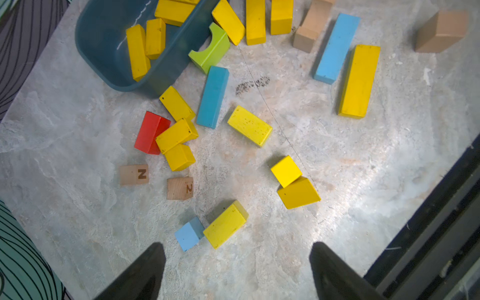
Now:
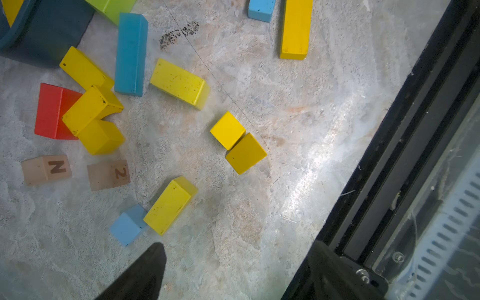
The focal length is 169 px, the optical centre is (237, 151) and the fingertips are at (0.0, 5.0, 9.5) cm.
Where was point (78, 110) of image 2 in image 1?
[169, 135]
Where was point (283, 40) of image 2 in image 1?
[343, 101]
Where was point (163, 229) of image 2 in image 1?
[218, 244]
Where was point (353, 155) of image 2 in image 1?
[402, 213]
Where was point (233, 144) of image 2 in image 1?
[289, 183]
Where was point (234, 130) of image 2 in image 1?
[292, 171]
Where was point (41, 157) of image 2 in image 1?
[134, 165]
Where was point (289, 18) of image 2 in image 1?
[351, 84]
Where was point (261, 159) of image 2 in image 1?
[314, 202]
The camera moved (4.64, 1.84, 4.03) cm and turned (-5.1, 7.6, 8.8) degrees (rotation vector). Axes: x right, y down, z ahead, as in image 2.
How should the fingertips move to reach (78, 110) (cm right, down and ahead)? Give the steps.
Match in image 1: (169, 135)
Lens distortion: small
With the camera's turn undone = (169, 135) rotated by (5.1, -7.6, -8.8) degrees = (137, 131)
Disparity in x = 137 - 78 = 59 px
Pixels from centre = 137 - 237 = -100 px
Depth = (focal length * move right - pixels from centre * move ahead) / disparity = (169 * 4.64 - (-100) * 4.03) / 59 = (784.16 - (-403)) / 59 = 1187.16 / 59 = 20.1 cm
Right of the camera ~ -19.0 cm
Down from the camera ~ -4.6 cm
From the fingertips = (right, down, depth) - fingertips = (-19.0, -4.6, 20.1) - (0.0, 5.0, 9.5) = (-19.0, -9.6, 10.6) cm
Between the fingers? no
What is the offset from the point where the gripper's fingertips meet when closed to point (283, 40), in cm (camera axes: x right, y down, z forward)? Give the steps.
Match in image 1: (343, 101)
Lens distortion: small, but non-square pixels can throw off triangulation
Estimated depth ~ 19.3 cm
Right of the camera ~ 5.2 cm
Down from the camera ~ -12.0 cm
From the fingertips = (right, down, depth) - fingertips = (5.2, -12.0, 19.3) - (0.0, 5.0, 9.5) = (5.2, -17.0, 9.8) cm
Between the fingers? no
